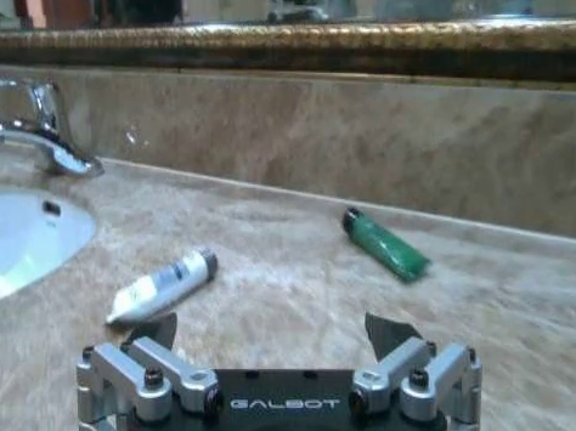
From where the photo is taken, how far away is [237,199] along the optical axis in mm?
558

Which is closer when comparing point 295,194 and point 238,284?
point 238,284

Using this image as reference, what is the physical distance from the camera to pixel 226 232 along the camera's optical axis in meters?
0.474

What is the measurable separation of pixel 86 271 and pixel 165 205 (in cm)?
15.4

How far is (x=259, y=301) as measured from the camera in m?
0.364

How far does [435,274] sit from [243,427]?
1.105 feet

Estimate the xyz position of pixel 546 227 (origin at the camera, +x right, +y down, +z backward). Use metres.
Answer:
(0.295, 0.010, -0.481)

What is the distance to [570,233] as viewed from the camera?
47.7 cm

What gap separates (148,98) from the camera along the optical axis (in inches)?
25.07

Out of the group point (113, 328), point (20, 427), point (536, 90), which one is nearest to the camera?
point (20, 427)

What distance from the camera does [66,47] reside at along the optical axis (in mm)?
672

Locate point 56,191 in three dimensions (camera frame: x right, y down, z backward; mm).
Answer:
(-375, -29, -607)

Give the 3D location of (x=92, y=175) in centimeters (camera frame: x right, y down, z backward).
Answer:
(-32.7, -5.0, -63.5)

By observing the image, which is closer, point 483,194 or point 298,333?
point 298,333

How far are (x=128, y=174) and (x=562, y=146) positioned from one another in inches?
23.41

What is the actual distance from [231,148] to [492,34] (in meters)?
0.353

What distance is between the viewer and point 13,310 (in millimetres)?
340

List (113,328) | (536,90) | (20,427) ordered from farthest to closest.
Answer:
(536,90), (113,328), (20,427)

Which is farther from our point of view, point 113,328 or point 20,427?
point 113,328

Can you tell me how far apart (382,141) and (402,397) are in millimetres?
413

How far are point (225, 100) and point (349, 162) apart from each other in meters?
0.197

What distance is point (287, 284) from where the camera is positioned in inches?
15.27

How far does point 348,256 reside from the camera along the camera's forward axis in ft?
1.426
